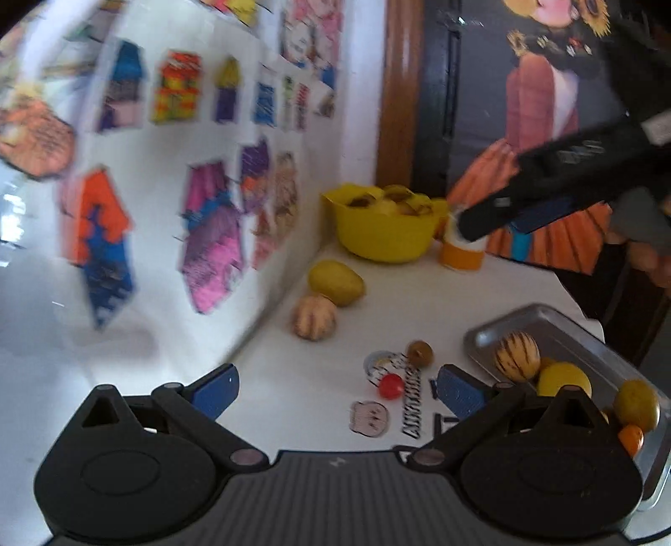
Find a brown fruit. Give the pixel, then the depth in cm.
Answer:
[420, 353], 29.7 cm

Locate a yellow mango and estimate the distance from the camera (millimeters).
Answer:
(336, 282), 375 millimeters

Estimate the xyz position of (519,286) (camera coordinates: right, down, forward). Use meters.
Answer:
(0.327, -0.008, 0.493)

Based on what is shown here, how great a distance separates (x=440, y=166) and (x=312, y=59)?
54.7cm

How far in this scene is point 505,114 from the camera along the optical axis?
0.663 m

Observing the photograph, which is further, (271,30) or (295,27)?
(295,27)

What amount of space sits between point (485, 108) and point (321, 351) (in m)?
0.778

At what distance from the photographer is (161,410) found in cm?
7.6

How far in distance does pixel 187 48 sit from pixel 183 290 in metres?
0.165

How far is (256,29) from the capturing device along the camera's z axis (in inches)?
7.64

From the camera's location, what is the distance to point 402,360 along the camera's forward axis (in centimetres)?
31.7

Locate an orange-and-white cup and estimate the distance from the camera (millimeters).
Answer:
(461, 256), 506 millimeters

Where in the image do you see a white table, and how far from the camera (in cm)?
(419,290), 45.4 cm

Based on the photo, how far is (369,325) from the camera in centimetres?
36.8

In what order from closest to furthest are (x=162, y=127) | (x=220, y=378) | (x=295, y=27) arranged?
(x=220, y=378), (x=162, y=127), (x=295, y=27)

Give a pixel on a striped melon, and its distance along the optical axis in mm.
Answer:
[314,323], 316 mm

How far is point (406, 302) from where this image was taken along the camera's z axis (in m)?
0.423

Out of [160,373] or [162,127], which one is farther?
[160,373]

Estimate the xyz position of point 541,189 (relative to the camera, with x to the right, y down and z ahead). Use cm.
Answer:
(10.2, -5.1, 12.5)

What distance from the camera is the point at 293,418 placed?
23.9 centimetres

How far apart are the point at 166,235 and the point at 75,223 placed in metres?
0.070

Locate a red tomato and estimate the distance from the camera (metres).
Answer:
(391, 386), 0.262 metres

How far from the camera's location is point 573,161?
0.109 metres
